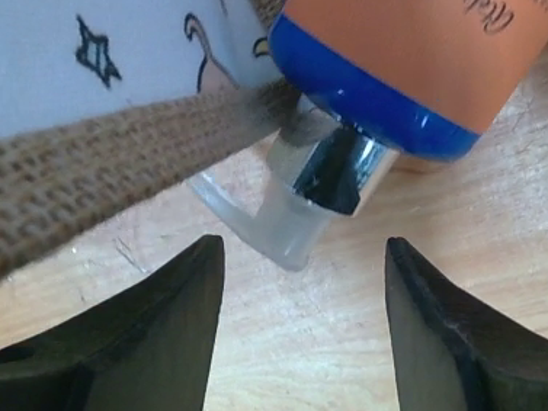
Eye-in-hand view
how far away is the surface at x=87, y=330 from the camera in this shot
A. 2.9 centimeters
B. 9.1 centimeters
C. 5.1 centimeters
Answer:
B
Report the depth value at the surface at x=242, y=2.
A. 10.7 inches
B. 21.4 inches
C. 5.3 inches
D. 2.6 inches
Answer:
C
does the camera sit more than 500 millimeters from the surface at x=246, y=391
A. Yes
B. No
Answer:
B
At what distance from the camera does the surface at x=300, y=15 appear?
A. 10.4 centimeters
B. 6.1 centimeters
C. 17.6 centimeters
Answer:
A
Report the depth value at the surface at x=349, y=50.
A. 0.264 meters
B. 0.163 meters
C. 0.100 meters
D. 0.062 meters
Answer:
C
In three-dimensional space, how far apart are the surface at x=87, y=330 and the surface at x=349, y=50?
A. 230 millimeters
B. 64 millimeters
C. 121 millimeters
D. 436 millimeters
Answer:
B
